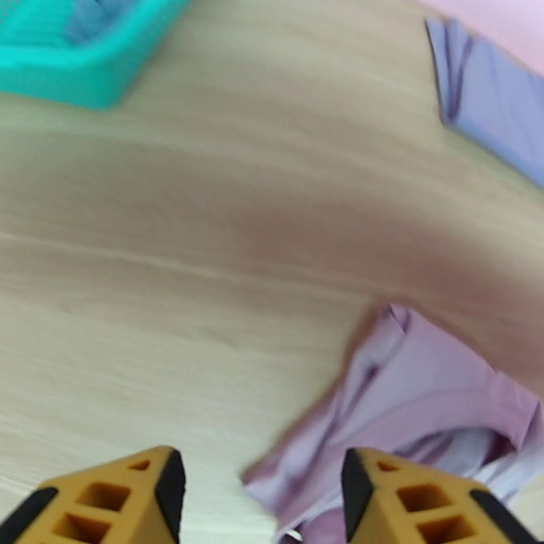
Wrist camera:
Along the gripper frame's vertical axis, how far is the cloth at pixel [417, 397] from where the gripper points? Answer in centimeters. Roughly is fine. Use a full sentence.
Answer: The up/down move of the end effector in its own frame that lines it up with the cloth at pixel [417, 397] is 9 centimeters down.
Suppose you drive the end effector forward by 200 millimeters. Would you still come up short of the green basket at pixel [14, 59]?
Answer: No.
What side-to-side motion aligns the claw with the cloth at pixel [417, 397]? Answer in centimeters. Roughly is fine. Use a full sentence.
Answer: With respect to the gripper tips, the lateral displacement of the cloth at pixel [417, 397] is 11 centimeters right.
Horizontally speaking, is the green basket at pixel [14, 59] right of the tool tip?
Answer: No.
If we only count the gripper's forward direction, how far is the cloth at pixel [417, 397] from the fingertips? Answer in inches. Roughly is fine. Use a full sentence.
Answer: In the pointing direction, the distance still to close between the jaws and the cloth at pixel [417, 397] is 4 inches.
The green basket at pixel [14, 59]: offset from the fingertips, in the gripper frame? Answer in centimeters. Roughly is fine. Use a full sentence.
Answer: The hand-frame displacement from the fingertips to the green basket at pixel [14, 59] is 14 centimeters left, 13 centimeters up and 13 centimeters forward.
